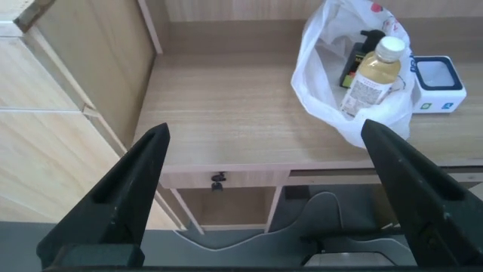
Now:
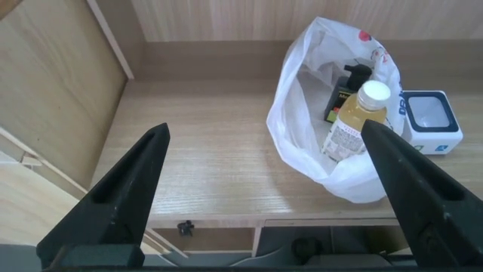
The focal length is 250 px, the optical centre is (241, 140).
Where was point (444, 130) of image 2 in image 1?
[449, 88]
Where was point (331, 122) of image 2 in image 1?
[347, 85]
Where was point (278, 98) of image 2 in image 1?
[299, 64]
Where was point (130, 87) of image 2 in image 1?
[160, 60]
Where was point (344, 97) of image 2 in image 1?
[359, 61]
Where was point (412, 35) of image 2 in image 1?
[417, 13]
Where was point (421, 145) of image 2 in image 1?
[429, 103]
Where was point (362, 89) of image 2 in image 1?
[380, 43]
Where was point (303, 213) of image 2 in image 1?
[325, 161]
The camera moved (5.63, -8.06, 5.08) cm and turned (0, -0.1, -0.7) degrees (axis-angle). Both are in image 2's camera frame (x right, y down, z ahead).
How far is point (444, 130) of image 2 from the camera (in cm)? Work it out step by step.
In image 1: (449, 88)
Lens distortion: small
Without the rotation = (449, 88) rotated by (0, 0.1, 0.7) degrees = (450, 90)
Parallax in y = 90 − 130 = -40 px
Pixels from centre = 90 − 140 = -50 px
Depth = (focal length × move down − pixels from centre × move ahead) ÷ parallax = (250 × (-8.06) − (-50) × 5.08) ÷ (-40) = (-2015 − (-254)) ÷ (-40) = -1761 ÷ (-40) = 44.0 cm
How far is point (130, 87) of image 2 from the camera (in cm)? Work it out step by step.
In image 1: (160, 60)
Lens distortion: small
Without the rotation = (160, 60) rotated by (0, 0.1, 0.7) degrees = (161, 59)
Parallax in x = 161 − 130 = 31 px
Pixels from centre = 161 − 241 = -80 px
Depth = (focal length × move right − pixels from centre × move ahead) ÷ parallax = (250 × 5.63 − (-80) × 5.08) ÷ 31 = (1407.5 − (-406.4)) ÷ 31 = 1813.9 ÷ 31 = 58.5 cm
